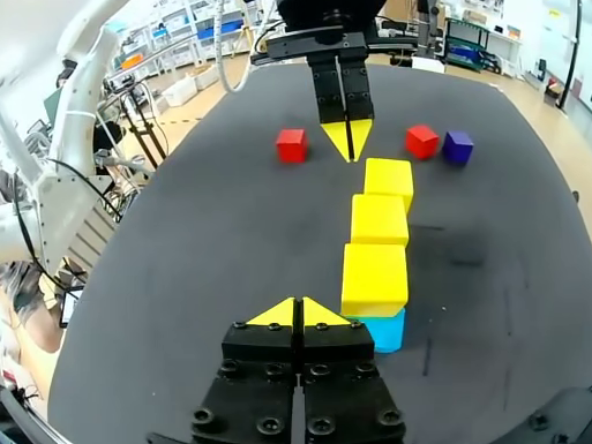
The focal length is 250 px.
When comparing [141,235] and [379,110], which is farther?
[379,110]

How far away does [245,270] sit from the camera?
0.22 metres

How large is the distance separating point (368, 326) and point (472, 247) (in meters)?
0.14

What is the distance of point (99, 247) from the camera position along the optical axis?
47.3 centimetres

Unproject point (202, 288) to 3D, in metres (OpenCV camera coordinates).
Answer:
(-0.087, 0.063, 0.210)

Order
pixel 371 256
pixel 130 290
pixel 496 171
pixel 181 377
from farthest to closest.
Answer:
pixel 496 171 > pixel 130 290 > pixel 181 377 > pixel 371 256

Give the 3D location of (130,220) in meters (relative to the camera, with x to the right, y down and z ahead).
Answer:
(-0.227, 0.001, 0.281)

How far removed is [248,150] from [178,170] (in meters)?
0.11

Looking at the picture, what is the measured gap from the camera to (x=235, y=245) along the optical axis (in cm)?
23.5

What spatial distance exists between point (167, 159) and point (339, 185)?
28.0 centimetres

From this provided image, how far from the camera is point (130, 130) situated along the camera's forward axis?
49.24 inches

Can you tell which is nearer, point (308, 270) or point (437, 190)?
point (308, 270)

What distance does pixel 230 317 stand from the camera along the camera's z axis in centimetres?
19.1

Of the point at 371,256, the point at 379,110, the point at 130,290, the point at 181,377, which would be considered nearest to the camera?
the point at 371,256

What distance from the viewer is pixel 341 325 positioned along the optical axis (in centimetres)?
7.4

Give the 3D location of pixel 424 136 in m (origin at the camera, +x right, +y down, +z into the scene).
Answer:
(0.155, -0.103, 0.253)

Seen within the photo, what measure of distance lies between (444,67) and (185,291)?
12.145 ft

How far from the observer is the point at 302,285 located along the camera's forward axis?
201 millimetres

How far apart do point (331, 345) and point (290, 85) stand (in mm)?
502

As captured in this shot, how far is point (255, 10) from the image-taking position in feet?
9.44

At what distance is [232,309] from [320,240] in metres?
0.10

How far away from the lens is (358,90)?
0.16 m

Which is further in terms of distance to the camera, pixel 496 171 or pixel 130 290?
pixel 496 171
